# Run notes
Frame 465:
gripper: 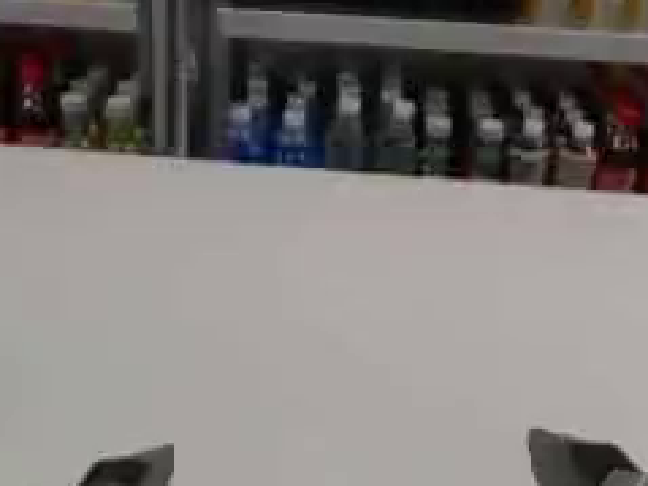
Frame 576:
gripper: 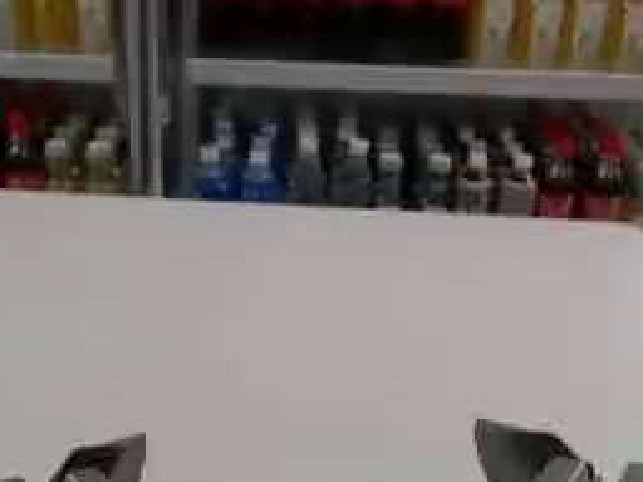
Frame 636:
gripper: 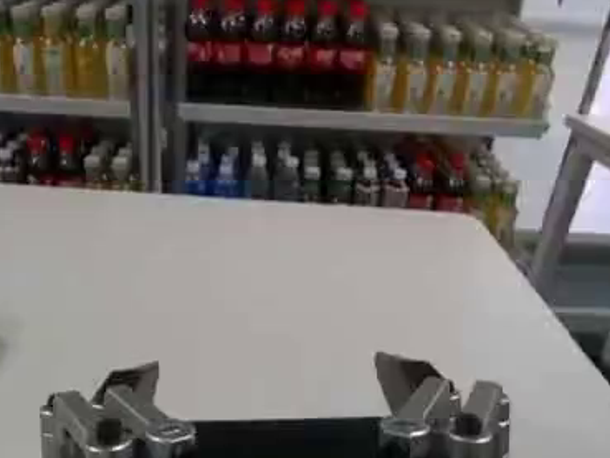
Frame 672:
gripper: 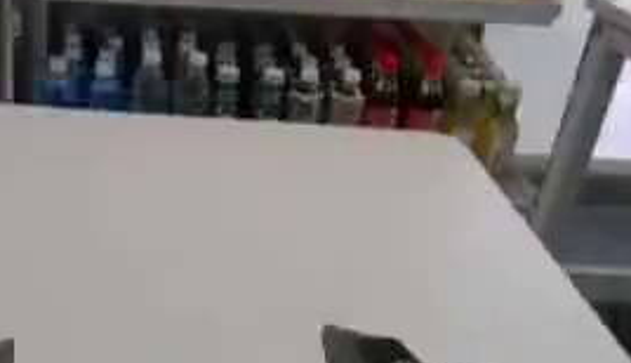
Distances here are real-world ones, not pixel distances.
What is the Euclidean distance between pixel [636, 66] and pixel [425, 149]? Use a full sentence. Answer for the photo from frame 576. Measured in 3D, the distance from pixel [636, 66] to pixel [425, 149] is 35.5 cm.
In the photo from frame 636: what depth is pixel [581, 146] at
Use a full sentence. From where the picture was taken, pixel [581, 146] is about 121.2 cm away.
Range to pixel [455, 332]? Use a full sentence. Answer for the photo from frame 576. The distance between the camera and pixel [455, 332] comes out to 50.3 cm.
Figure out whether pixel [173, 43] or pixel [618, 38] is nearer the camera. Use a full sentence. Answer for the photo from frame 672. Measured from the camera, the closer of pixel [618, 38] and pixel [173, 43] is pixel [618, 38].
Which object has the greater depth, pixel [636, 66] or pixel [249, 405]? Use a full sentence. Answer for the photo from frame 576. Seen from the camera, of pixel [636, 66] and pixel [249, 405] the further one is pixel [636, 66].
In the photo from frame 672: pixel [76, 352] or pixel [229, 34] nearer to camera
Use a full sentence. Out of pixel [76, 352] and pixel [229, 34], closest to the camera is pixel [76, 352].
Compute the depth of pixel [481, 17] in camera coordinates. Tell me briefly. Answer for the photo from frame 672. Judging by eye, pixel [481, 17] is 141.6 cm from the camera.
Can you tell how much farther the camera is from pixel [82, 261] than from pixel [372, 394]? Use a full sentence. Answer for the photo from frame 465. The depth of pixel [82, 261] exceeds that of pixel [372, 394] by 9.2 cm.
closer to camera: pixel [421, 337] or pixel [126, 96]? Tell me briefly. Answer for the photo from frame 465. Depth-wise, of pixel [421, 337] and pixel [126, 96], the nearer is pixel [421, 337].
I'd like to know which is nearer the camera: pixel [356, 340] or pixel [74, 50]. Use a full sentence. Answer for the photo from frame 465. Of pixel [356, 340] and pixel [74, 50], the shallower in depth is pixel [356, 340].
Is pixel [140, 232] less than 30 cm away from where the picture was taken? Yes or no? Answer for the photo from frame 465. no
